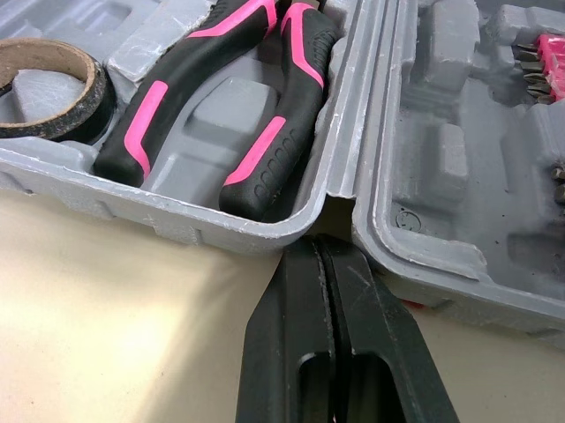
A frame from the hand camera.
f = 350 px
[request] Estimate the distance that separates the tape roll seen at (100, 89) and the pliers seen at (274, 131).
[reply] Between the tape roll seen at (100, 89) and the pliers seen at (274, 131), the distance is 5.5 centimeters.
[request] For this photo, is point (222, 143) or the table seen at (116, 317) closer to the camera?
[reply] For point (222, 143) versus the table seen at (116, 317), closer to the camera is the table seen at (116, 317).
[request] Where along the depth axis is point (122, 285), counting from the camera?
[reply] From the look of it, point (122, 285) is 8.6 centimeters from the camera.
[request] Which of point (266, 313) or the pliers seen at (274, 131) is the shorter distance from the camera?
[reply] Of point (266, 313) and the pliers seen at (274, 131), the one in front from the camera's view is point (266, 313).
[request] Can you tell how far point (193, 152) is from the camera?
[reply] Seen from the camera, point (193, 152) lies at a depth of 10.6 centimeters.
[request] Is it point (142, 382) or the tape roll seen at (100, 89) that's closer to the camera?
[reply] Of point (142, 382) and the tape roll seen at (100, 89), the camera is closer to point (142, 382).
